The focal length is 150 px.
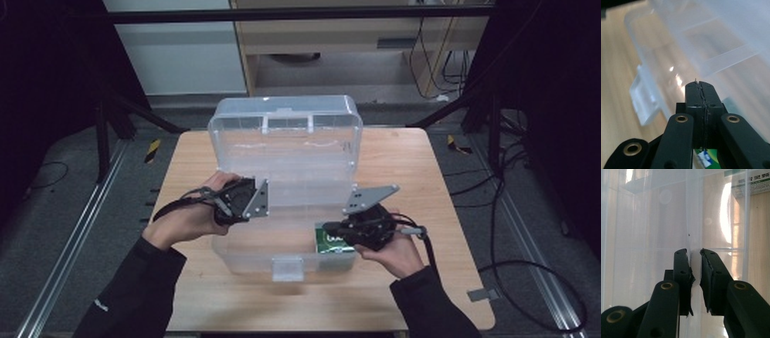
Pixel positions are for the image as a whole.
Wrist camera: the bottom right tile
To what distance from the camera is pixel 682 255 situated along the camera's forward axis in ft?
0.340

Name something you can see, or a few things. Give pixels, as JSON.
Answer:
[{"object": "clear box", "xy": [645, 222]}]

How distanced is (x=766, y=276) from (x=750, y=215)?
0.100 m

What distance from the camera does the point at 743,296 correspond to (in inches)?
2.55

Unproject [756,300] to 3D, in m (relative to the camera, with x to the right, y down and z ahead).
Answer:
(0.028, 0.019, 0.062)

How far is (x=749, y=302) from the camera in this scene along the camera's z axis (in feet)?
0.201

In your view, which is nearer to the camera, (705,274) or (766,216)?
(705,274)

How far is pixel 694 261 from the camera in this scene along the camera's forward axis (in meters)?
0.116

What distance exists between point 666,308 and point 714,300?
0.103 feet

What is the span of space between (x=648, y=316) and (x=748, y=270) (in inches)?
9.04

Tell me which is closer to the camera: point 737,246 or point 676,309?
point 676,309

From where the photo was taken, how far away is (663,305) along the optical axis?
6.0 centimetres

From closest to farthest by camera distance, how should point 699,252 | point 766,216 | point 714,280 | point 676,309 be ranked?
point 676,309 → point 714,280 → point 699,252 → point 766,216

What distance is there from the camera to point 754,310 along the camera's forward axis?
5.7 cm

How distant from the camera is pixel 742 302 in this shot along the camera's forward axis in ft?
0.201

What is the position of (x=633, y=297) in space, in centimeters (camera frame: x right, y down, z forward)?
(-7.9, 6.6, 22.5)

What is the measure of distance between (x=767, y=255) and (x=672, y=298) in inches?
8.80

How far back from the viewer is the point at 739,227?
0.817 ft
